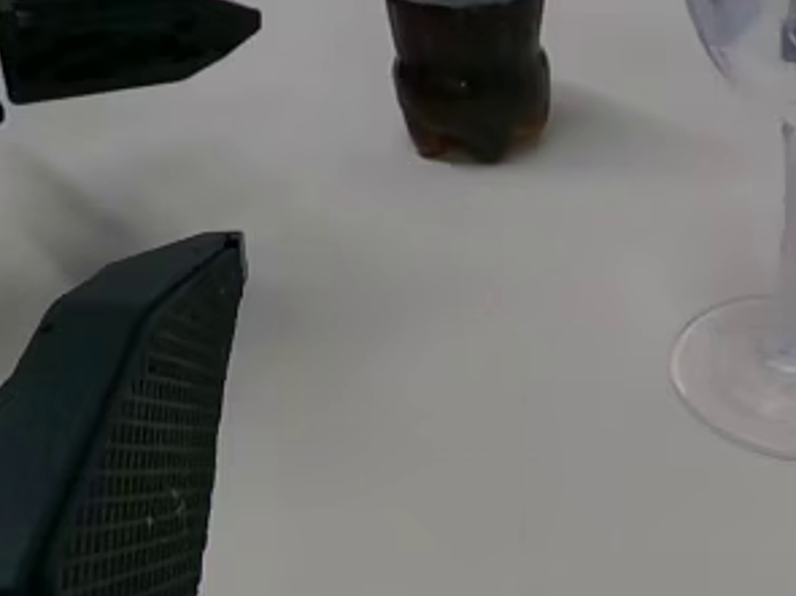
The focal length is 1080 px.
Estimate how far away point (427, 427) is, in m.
0.285
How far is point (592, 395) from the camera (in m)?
0.290
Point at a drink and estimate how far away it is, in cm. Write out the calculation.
Location: (470, 76)
Edge pixels: (396, 66), (547, 57)
Size in the image = √((547 − 396)² + (66 − 57)²) = 151 px
Actual size ≈ 5.5 cm
Depth = focal length × actual size ÷ size in the image = 1080 × 5.5 ÷ 151 = 39.3 cm
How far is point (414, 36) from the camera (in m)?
0.383
